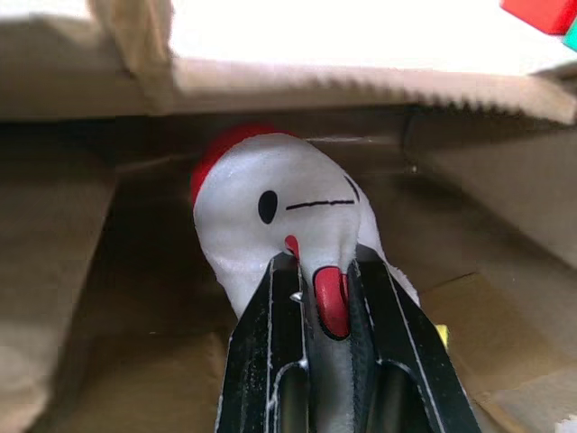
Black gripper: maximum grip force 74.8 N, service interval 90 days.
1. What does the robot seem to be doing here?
Grasping a soft toy in a cardboard box
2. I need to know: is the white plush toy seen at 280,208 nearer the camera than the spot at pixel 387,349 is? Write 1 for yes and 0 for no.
0
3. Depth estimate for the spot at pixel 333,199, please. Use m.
0.095 meters
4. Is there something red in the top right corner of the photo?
Yes, part of a red object is visible there.
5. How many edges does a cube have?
12 edges
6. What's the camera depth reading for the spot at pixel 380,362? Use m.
0.062 meters
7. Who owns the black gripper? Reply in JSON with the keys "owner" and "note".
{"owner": null, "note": "The photo can't tell who owns the gripper."}
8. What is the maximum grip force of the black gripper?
The black gripper's maximum grip force is 74.8 N.
